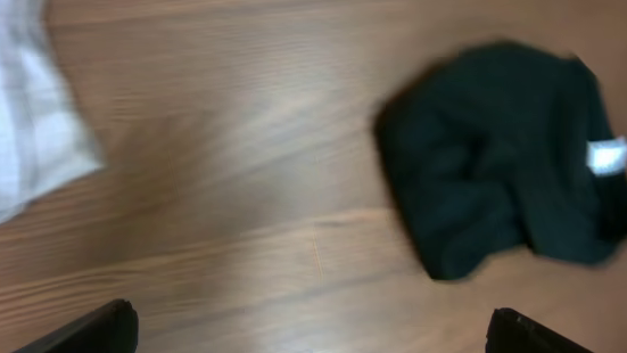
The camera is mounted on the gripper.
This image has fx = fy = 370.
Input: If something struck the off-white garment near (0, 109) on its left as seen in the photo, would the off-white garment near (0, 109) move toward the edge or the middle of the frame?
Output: the middle
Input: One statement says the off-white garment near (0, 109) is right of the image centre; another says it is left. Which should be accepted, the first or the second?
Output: the second
